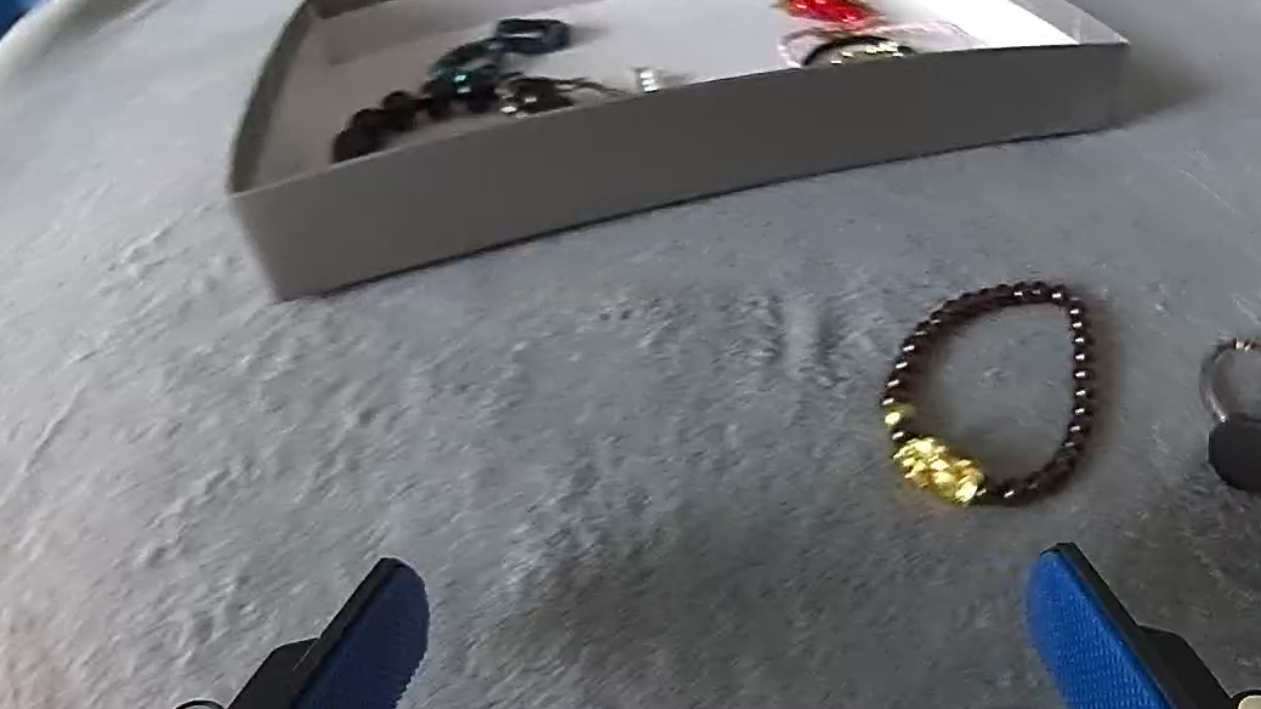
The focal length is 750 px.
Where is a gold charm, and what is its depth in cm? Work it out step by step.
Location: (927, 463)
Edges: (898, 447), (980, 492)
Span in the image = √((980 − 898)² + (492 − 447)²) = 94 px
True span ≈ 1.9 cm
Depth = focal length × true span / span in the image = 750 × 1.9 / 94 = 15.2 cm
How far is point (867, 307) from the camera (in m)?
0.178
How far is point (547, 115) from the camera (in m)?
0.169
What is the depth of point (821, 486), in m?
0.142
